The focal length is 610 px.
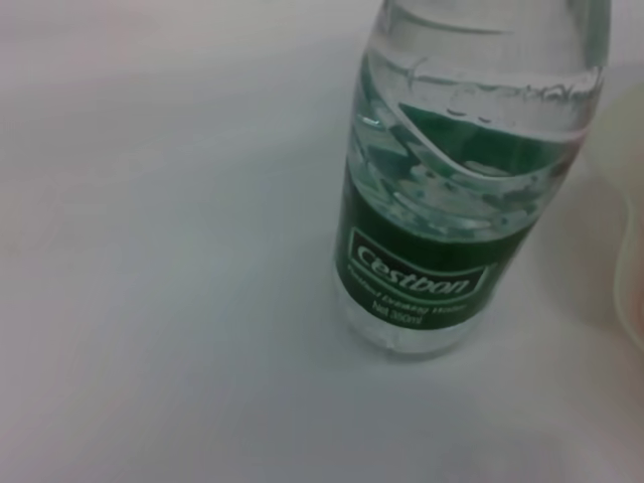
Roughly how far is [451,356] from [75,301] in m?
0.142

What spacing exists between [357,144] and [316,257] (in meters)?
0.096

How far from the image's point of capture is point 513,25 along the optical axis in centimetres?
12.2

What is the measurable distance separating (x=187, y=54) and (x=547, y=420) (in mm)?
237

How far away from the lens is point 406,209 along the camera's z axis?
0.509ft

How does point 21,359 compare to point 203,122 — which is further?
point 203,122

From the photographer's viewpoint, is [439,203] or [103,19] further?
[103,19]

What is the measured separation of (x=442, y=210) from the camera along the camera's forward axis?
0.152 metres

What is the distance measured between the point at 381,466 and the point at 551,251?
11.7 centimetres

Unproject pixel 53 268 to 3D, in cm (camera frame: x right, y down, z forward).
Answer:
(-10.7, 1.0, 23.9)

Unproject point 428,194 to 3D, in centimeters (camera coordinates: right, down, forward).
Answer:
(2.4, -1.2, 14.9)

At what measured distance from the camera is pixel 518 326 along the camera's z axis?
23.7cm

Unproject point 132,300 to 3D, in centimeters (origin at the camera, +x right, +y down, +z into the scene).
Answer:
(-7.5, 2.2, 23.3)

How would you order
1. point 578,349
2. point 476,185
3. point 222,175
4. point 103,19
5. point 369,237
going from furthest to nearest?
1. point 103,19
2. point 222,175
3. point 578,349
4. point 369,237
5. point 476,185

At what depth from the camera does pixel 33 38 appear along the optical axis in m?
0.310

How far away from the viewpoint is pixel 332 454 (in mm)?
205

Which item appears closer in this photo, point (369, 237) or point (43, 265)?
point (369, 237)

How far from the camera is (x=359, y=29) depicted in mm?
331

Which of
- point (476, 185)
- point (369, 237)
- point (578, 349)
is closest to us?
point (476, 185)

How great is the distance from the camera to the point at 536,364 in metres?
0.228

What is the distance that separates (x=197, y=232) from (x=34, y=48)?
142 mm

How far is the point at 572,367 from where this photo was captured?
0.228 meters

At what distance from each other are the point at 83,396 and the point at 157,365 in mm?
26
